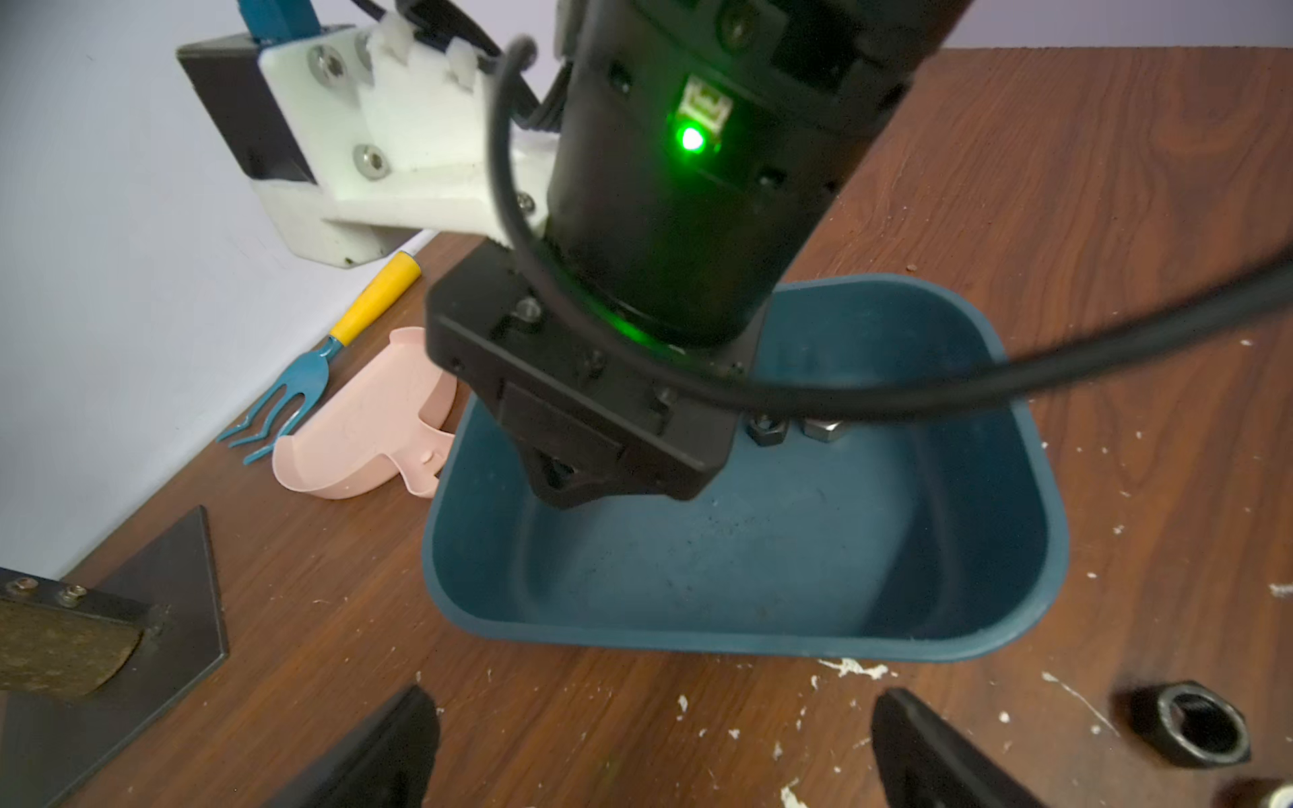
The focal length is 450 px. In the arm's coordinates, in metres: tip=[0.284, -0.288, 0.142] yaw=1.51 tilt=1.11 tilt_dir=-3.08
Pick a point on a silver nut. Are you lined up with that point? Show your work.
Silver nut: pixel (815, 433)
Spot straight below the gripper: (719, 746)
Offset right in the image ≈ 0.068 m
Offset up in the image ≈ 0.134 m
Image right, in the arm's axes = (cos(yaw), sin(yaw)) = (cos(1.51), sin(1.51)) = (0.061, 0.998)
Image up, in the arm's axes = (-sin(yaw), cos(yaw)) = (-0.998, 0.061)
Move = offset right · image right + offset up · image up = 0.068 · (0.061, 0.998) + 0.134 · (-0.998, 0.061) = (-0.130, 0.076) m
Goal = tip + move = (0.284, -0.288) + (-0.130, 0.076) = (0.154, -0.212) m
Length of the move = √((-0.130)² + 0.076²) = 0.151 m
Lined up (within 0.02 m)? 0.151 ≥ 0.02, so no
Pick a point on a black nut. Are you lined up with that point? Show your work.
Black nut: pixel (1174, 711)
Spot straight below the gripper: (719, 746)
Offset right in the image ≈ 0.163 m
Offset up in the image ≈ 0.006 m
Image right, in the arm's axes = (cos(yaw), sin(yaw)) = (cos(1.51), sin(1.51)) = (0.061, 0.998)
Image up, in the arm's axes = (-sin(yaw), cos(yaw)) = (-0.998, 0.061)
Move = offset right · image right + offset up · image up = 0.163 · (0.061, 0.998) + 0.006 · (-0.998, 0.061) = (0.004, 0.163) m
Goal = tip + move = (0.284, -0.288) + (0.004, 0.163) = (0.288, -0.125) m
Length of the move = √(0.004² + 0.163²) = 0.163 m
Lined up (within 0.02 m)? 0.163 ≥ 0.02, so no
